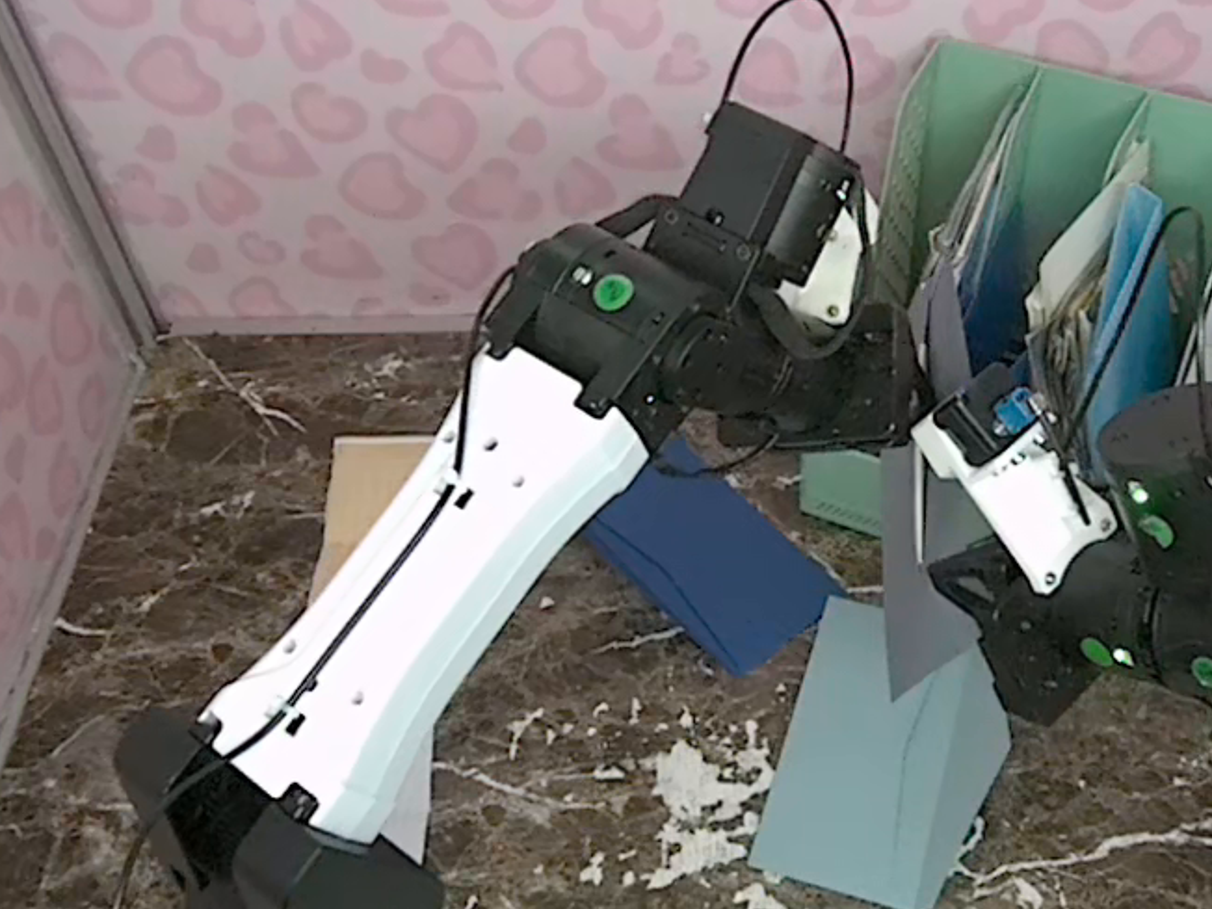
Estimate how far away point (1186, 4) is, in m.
1.047
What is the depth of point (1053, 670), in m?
0.603
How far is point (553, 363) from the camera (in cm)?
51.4
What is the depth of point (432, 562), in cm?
49.5
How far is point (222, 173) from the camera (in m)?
1.155
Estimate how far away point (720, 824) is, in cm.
93.7
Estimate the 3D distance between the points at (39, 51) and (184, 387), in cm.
29.2
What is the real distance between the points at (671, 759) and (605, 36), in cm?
54.3
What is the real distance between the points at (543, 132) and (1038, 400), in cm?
67.1
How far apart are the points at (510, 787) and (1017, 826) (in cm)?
34.6
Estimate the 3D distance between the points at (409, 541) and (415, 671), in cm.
4.6
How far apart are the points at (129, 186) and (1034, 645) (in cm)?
90.1
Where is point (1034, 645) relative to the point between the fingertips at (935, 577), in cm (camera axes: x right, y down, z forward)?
2.8, 2.0, -9.8
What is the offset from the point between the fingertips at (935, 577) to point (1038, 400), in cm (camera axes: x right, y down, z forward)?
2.2, -8.5, -13.2
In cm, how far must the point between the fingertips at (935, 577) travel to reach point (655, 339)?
25.0
